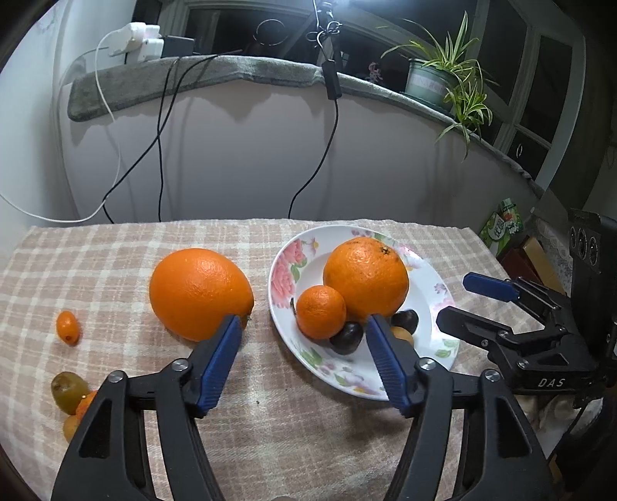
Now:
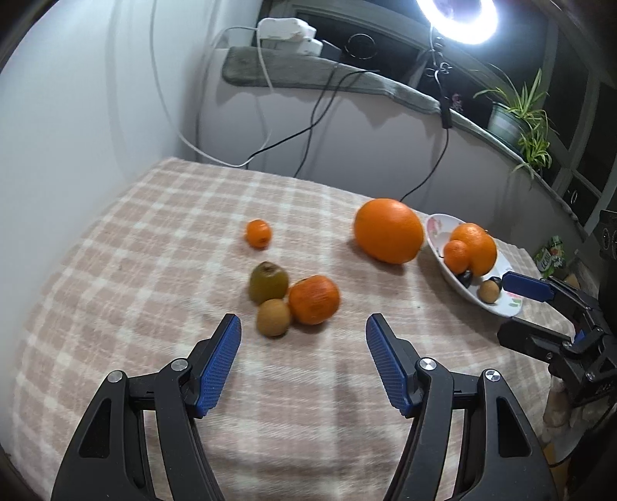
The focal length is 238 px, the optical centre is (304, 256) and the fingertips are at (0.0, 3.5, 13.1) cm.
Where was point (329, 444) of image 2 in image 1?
out of view
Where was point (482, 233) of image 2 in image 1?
[374, 258]
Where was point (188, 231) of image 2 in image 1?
[28, 329]
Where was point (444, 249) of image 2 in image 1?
[298, 304]
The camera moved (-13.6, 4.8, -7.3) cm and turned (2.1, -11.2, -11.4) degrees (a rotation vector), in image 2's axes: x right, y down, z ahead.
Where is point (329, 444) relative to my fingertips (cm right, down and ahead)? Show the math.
In image 1: out of view, so can't triangulate
Depth by eye ~ 11.1 cm
Right of the camera ~ 1.5 cm
Down from the camera ~ 11.5 cm
From the fingertips = (right, down, depth) - fingertips = (1.5, 11.5, 11.1) - (0.0, 3.5, 13.1) = (1.5, 8.0, -2.0) cm
If I closed now, would that point be between the fingertips? no
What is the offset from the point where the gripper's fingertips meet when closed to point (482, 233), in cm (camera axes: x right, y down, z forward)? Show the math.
In image 1: (374, 258)
Lens distortion: too large to triangulate
Depth by eye ~ 23.3 cm
Right of the camera ~ 22.0 cm
Down from the camera ~ -2.8 cm
From the fingertips = (right, down, depth) - fingertips = (22.0, -2.8, 23.3) - (0.0, 3.5, 13.1) = (22.0, -6.3, 10.2) cm
If I closed now, would that point be between the fingertips? no
